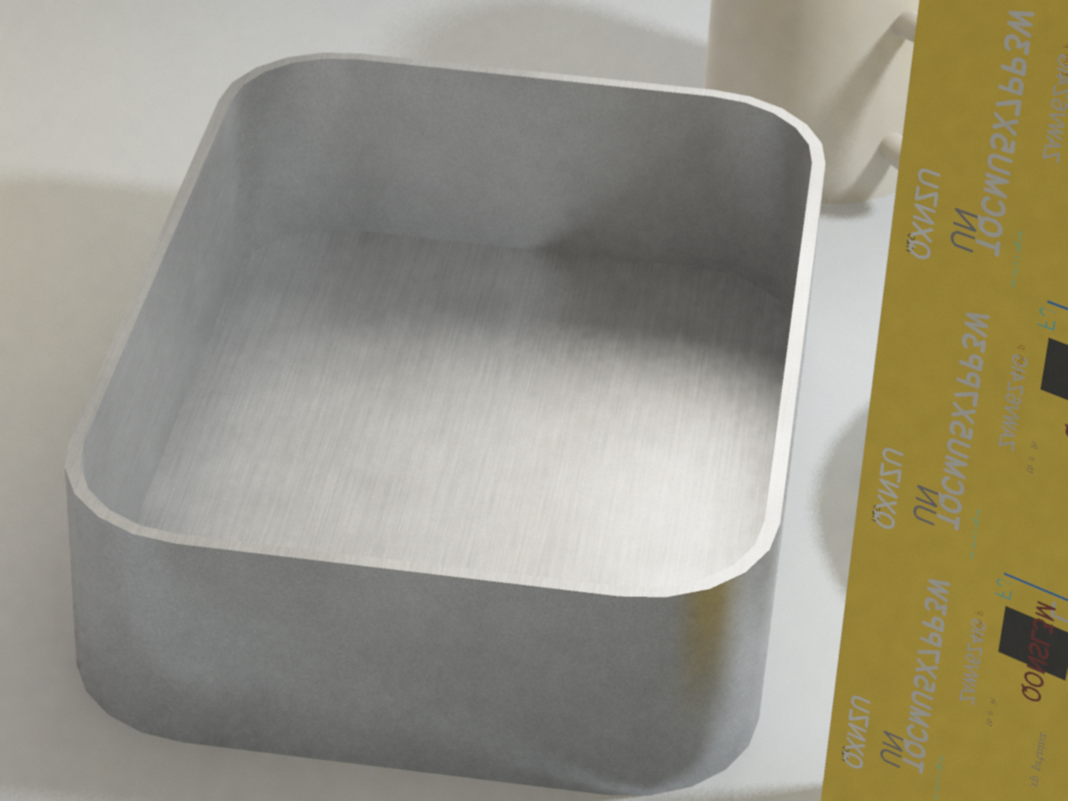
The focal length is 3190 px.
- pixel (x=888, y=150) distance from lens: 44in
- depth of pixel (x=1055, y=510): 29in
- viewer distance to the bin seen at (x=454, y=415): 40in
